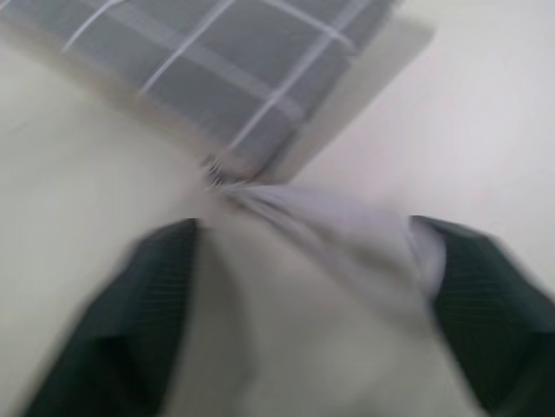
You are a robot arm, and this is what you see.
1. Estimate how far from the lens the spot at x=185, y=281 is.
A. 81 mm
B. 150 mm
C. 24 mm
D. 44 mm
A. 81 mm
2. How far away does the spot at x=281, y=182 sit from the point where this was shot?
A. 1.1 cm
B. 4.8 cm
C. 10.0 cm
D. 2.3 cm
C. 10.0 cm
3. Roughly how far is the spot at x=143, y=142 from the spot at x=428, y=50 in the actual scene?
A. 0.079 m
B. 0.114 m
B. 0.114 m
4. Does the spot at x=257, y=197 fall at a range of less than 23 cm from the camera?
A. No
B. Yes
B. Yes
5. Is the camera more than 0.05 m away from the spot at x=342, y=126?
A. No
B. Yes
B. Yes
